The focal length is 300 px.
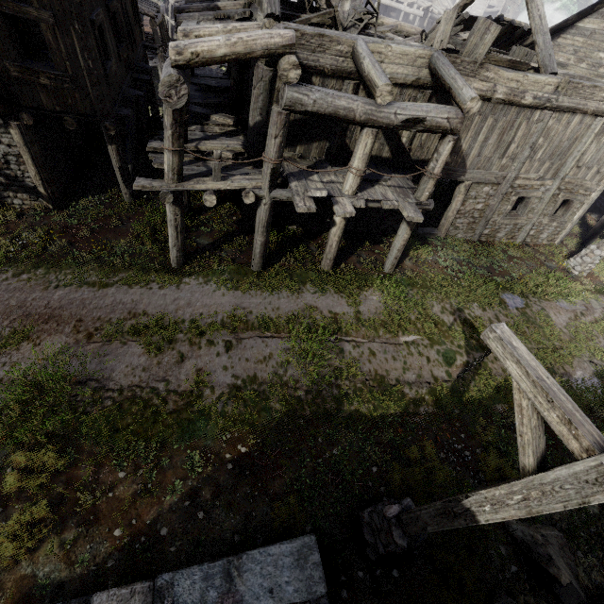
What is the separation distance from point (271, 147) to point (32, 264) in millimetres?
7293

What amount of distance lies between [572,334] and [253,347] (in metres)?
10.8

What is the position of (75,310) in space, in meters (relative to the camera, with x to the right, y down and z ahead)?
(-5.56, 0.22, 7.43)

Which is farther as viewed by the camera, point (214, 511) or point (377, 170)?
point (377, 170)

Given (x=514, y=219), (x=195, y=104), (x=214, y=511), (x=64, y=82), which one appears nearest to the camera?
(x=214, y=511)

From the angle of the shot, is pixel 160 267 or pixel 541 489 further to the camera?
pixel 160 267

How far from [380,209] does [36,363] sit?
11102 millimetres

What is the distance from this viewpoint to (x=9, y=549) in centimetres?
462

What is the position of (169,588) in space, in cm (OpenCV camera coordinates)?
(-186, 402, 424)

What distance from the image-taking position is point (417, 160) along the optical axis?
1046 cm

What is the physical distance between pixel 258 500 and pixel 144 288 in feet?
19.3

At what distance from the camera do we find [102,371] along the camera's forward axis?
654 cm

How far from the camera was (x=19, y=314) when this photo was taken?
718 centimetres

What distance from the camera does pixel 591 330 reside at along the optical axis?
10.7 metres

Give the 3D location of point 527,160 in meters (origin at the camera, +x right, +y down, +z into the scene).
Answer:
(8.40, -5.27, 11.27)

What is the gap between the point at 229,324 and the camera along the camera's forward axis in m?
7.95

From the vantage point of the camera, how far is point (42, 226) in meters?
9.48

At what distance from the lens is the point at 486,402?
25.9 ft

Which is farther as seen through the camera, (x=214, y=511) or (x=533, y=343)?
(x=533, y=343)

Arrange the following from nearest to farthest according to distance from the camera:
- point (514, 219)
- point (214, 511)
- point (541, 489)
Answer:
1. point (541, 489)
2. point (214, 511)
3. point (514, 219)

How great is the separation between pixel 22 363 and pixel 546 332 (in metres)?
14.6

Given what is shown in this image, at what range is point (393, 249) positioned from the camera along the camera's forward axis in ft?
33.5

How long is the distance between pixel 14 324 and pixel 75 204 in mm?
5263
